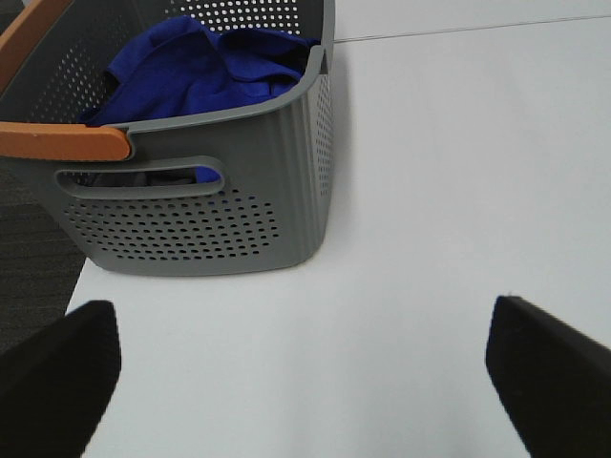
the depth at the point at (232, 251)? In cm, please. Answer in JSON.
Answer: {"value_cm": 40.8}
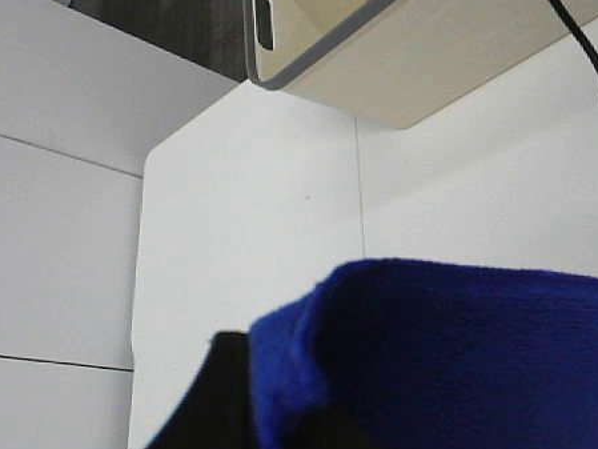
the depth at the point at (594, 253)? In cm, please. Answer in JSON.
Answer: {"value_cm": 60.5}
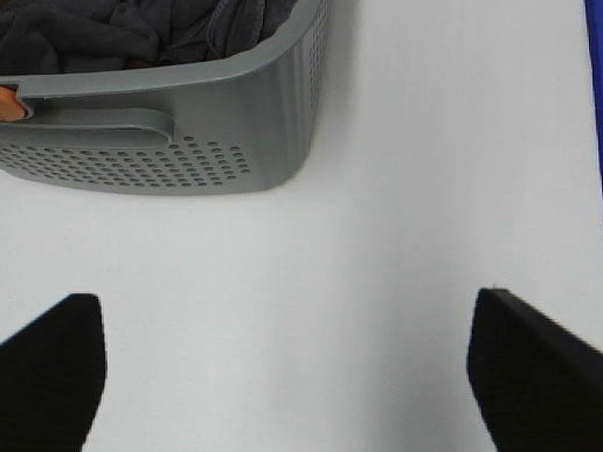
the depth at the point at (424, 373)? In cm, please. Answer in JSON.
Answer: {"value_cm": 37.2}
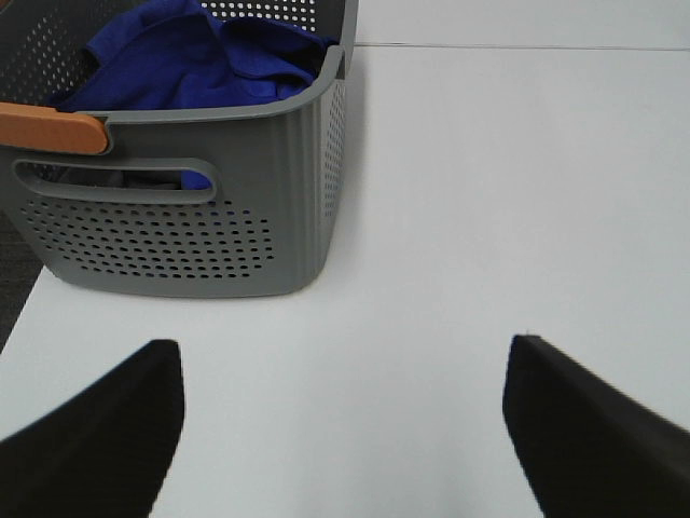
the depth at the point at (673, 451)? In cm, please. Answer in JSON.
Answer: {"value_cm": 7.4}
